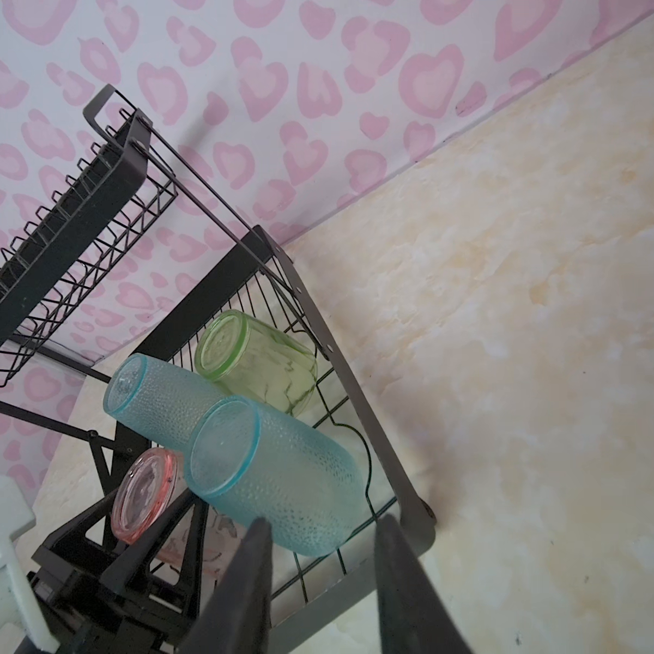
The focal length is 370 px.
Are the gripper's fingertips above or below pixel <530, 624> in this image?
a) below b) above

b

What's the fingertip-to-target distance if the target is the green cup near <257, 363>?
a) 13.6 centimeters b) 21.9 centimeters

b

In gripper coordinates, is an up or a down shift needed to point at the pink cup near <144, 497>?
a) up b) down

b

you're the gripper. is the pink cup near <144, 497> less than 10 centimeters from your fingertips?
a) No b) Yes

a

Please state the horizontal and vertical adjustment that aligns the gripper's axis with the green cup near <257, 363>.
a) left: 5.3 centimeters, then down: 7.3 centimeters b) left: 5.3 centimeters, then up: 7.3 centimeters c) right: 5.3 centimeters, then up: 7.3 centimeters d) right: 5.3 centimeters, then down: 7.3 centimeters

a

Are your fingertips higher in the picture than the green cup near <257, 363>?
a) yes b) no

b

